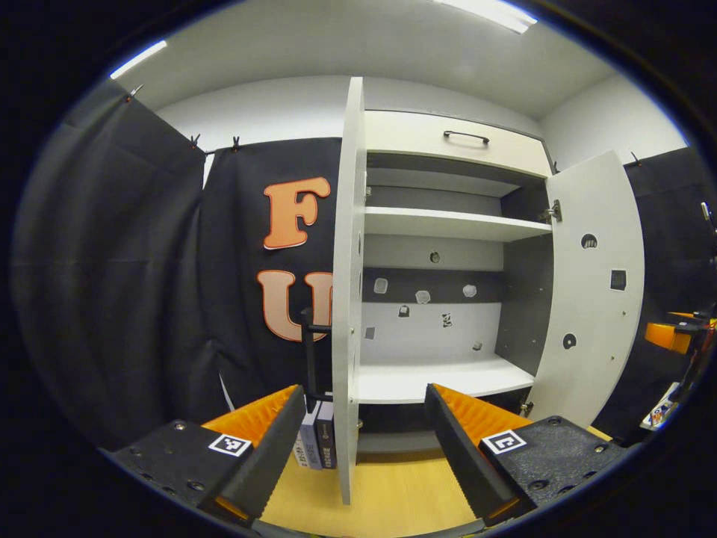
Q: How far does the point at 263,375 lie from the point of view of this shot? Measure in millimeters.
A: 691
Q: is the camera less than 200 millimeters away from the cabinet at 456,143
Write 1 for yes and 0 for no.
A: 0
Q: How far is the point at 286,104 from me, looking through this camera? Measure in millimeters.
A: 776
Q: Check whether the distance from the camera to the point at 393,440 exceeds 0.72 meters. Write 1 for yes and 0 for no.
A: 0
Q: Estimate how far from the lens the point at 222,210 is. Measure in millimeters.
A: 679
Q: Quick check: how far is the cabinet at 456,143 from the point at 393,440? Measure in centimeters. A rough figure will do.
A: 59
